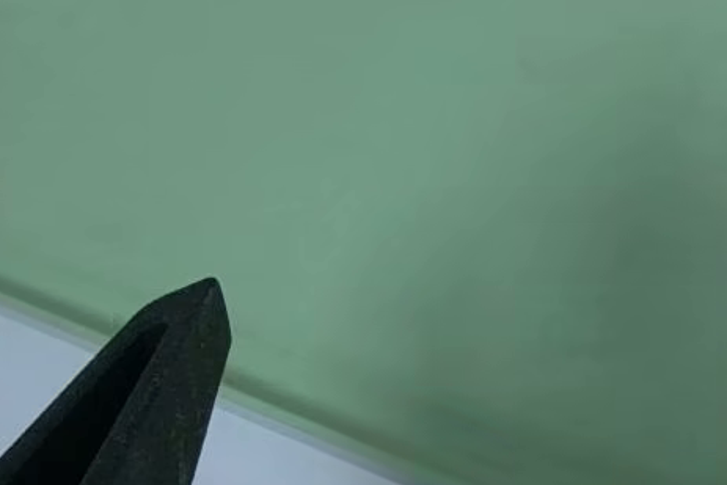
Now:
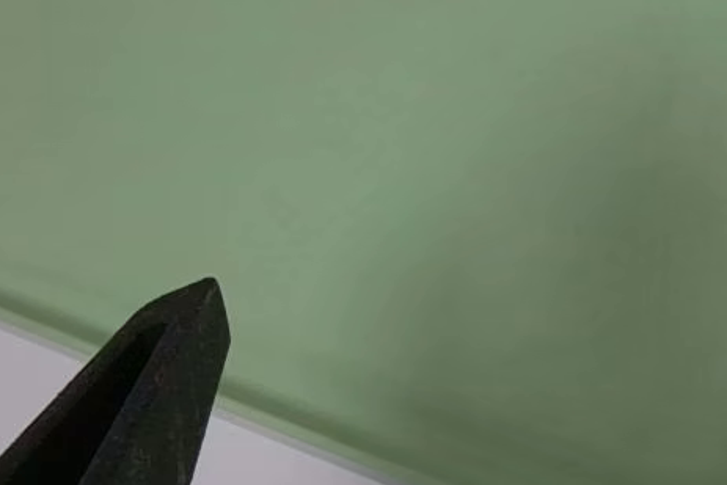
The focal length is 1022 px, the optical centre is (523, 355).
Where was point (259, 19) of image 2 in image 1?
[282, 22]
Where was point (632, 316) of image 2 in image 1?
[646, 320]
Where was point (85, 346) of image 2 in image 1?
[97, 338]
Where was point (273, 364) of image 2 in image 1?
[285, 360]
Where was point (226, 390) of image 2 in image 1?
[235, 387]
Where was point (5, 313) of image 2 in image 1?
[23, 306]
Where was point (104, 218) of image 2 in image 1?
[123, 215]
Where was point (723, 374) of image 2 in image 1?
out of view
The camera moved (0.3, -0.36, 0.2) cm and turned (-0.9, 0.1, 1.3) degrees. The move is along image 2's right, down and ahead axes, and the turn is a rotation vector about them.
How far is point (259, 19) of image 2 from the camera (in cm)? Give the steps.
Match in image 1: (282, 22)
Lens distortion: small
Corrected for the turn = (282, 22) rotated by (0.9, -0.1, -1.3) degrees = (271, 10)
Parallax in x = 271 - 259 = 12 px
Pixels from centre = 271 - 523 = -252 px
Depth = (focal length * move right - pixels from centre * move ahead) / parallax = (1022 * 0.3 - (-252) * 0.2) / 12 = (306.6 - (-50.4)) / 12 = 357 / 12 = 29.8 cm
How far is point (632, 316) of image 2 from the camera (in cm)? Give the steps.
Match in image 1: (646, 320)
Lens distortion: small
Corrected for the turn = (646, 320) rotated by (0.9, -0.1, -1.3) degrees = (643, 301)
Parallax in y = 301 - 316 = -15 px
Pixels from centre = 301 - 355 = -54 px
Depth = (focal length * move down - pixels from centre * move ahead) / parallax = (1022 * (-0.36) - (-54) * 0.2) / (-15) = (-367.92 - (-10.8)) / (-15) = -357.12 / (-15) = 23.8 cm
